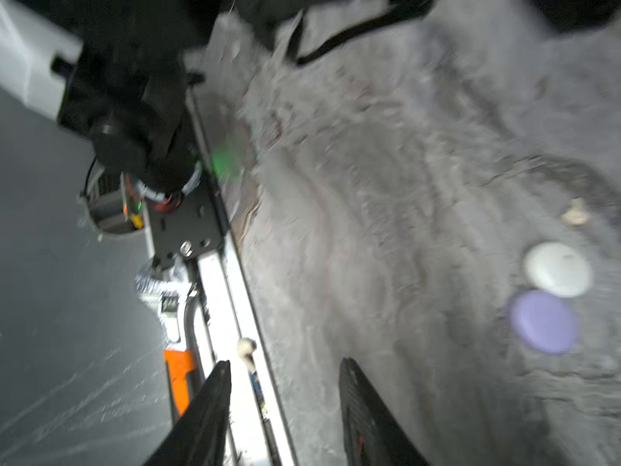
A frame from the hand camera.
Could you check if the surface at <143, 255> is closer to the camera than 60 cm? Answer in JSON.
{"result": true}
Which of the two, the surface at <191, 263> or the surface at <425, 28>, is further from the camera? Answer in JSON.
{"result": "surface at <425, 28>"}
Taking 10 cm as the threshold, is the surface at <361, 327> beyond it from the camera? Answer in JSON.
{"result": true}
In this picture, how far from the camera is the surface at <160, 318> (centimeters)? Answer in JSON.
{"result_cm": 22.8}
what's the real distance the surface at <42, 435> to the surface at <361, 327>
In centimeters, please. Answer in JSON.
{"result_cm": 29.2}
